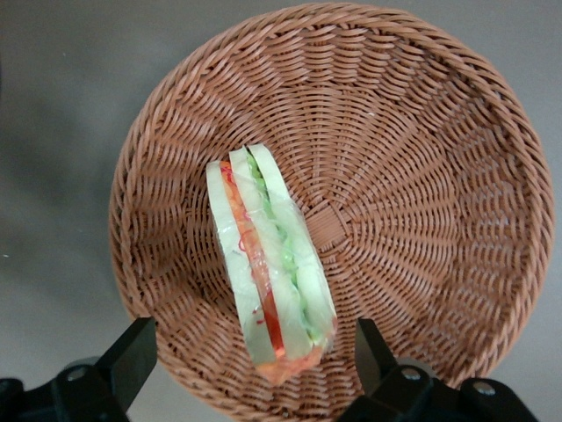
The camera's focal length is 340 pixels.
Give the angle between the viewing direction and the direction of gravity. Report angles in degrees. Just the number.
6
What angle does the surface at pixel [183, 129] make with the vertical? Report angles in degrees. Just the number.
26
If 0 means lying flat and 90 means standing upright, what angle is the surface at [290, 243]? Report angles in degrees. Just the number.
47
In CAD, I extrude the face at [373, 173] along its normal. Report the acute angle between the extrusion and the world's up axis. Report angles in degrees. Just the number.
1
